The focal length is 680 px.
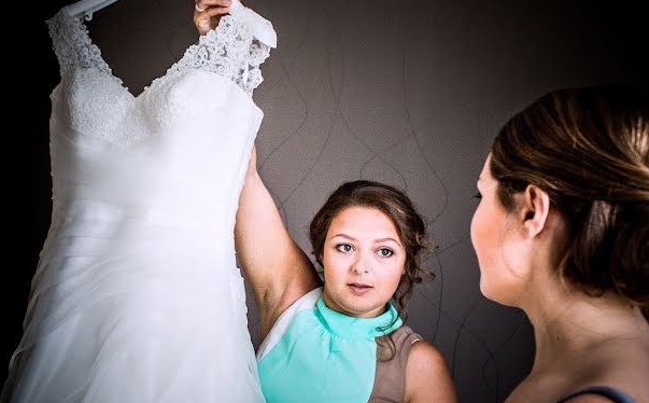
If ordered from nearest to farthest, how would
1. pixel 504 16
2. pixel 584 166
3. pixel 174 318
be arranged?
pixel 584 166, pixel 174 318, pixel 504 16

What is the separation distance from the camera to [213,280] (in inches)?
46.8

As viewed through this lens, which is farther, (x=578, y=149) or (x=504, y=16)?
(x=504, y=16)

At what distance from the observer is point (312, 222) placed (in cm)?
144

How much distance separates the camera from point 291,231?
5.44ft

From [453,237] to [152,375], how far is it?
81 cm

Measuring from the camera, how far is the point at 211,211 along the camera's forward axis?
1222mm

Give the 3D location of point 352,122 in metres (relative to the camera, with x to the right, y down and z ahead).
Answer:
(0.07, -0.19, 1.63)

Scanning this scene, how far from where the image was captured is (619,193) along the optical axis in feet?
2.36

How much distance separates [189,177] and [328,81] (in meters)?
0.55

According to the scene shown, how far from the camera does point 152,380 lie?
1.07 metres

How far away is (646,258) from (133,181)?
0.84m

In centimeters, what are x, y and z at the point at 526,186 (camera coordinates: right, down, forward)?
(24, -2, 82)

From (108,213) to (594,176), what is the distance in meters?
0.83

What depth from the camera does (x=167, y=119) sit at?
1194mm

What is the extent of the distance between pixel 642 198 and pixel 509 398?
311mm

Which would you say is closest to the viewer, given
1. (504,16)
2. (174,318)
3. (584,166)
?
(584,166)

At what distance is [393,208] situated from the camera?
53.0 inches

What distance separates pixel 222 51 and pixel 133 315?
48 centimetres

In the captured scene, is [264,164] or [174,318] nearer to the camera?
[174,318]

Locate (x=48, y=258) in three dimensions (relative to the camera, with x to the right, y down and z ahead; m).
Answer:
(-0.49, 0.10, 1.21)

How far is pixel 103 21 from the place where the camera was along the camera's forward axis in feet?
5.46

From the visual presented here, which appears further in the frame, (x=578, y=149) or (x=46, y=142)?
(x=46, y=142)
